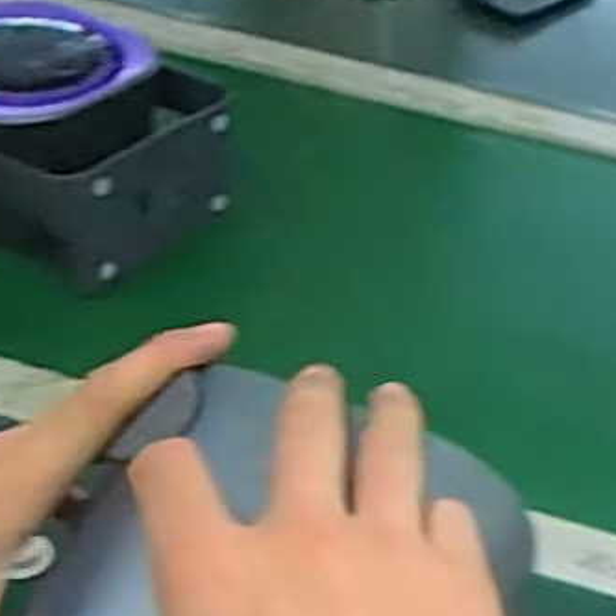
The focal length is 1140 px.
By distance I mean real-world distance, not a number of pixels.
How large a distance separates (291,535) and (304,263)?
1.837ft

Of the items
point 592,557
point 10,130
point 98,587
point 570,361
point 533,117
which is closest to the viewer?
point 98,587

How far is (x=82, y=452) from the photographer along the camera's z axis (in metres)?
0.355

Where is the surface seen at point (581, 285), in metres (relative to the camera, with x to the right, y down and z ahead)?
(0.193, -0.016, 0.793)

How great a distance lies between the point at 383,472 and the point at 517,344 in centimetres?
50.2

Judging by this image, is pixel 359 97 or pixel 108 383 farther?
pixel 359 97

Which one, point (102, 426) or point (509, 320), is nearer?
point (102, 426)

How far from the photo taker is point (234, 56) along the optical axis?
0.985m

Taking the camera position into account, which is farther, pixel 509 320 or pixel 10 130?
pixel 509 320

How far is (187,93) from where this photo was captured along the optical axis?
0.716m

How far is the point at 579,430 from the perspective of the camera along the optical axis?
2.325ft

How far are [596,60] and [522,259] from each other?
287 millimetres

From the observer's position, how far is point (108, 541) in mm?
329

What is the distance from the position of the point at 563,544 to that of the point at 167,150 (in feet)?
1.054

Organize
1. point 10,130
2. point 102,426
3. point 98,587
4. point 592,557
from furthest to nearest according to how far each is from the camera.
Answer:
point 10,130 → point 592,557 → point 102,426 → point 98,587

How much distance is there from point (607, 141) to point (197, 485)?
0.697 m

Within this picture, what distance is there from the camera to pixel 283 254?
80.4 cm

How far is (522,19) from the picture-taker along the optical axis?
3.472ft

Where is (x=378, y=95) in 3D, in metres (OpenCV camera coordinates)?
(0.058, -0.174, 0.943)

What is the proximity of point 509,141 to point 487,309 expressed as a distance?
174 mm

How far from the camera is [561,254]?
2.685 feet

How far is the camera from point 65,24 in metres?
0.770

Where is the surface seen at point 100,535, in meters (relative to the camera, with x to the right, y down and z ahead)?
(-0.060, 0.066, 0.331)
